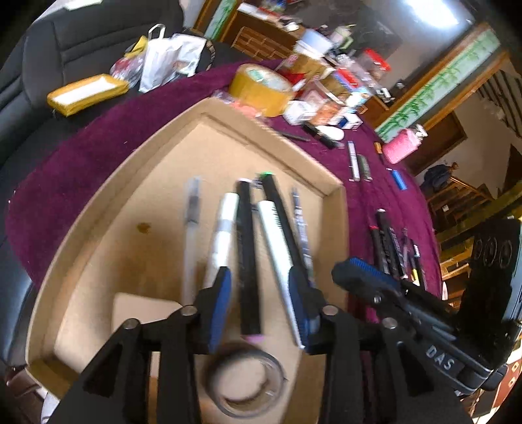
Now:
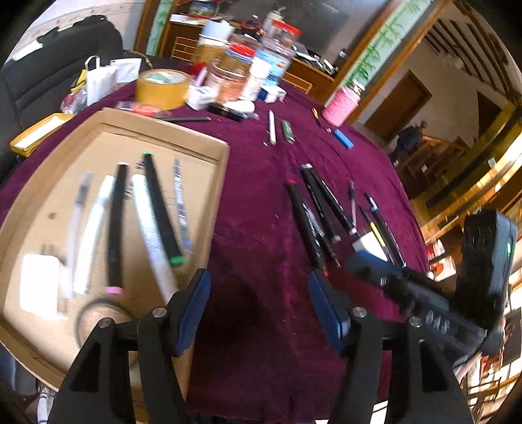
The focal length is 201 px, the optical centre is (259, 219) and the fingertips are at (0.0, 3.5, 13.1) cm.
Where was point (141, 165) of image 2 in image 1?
[258, 184]
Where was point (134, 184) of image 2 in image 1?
[261, 210]
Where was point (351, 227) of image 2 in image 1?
[404, 274]
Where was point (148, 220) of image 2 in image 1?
[284, 259]
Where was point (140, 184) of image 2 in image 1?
[269, 212]
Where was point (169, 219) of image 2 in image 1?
[301, 260]
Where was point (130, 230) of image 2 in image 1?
[261, 268]
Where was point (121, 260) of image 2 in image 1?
[260, 305]
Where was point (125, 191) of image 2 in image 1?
[251, 217]
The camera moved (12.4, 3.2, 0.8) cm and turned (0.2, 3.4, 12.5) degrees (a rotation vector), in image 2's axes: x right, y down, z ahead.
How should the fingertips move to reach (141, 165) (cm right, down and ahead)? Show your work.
Same point in image 1: (258, 184)
Lens distortion: too large to triangulate
Estimated depth ≈ 21.2 cm
Right of the camera ≈ -14.7 cm
Down from the camera ≈ -6.7 cm
From the fingertips = (right, down, depth) - fingertips = (-14.7, -6.7, 21.2) - (0.0, 3.5, 13.1) = (-14.7, -10.2, 8.1) cm
Between the fingers? no
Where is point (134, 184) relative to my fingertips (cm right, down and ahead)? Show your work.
Same point in image 1: (261, 210)
Lens distortion: too large to triangulate
Estimated depth ≈ 18.1 cm
Right of the camera ≈ -13.3 cm
Down from the camera ≈ -3.7 cm
From the fingertips = (right, down, depth) - fingertips = (-13.3, -3.7, 18.1) - (0.0, 3.5, 13.1) = (-13.3, -7.2, 5.0) cm
Between the fingers? no
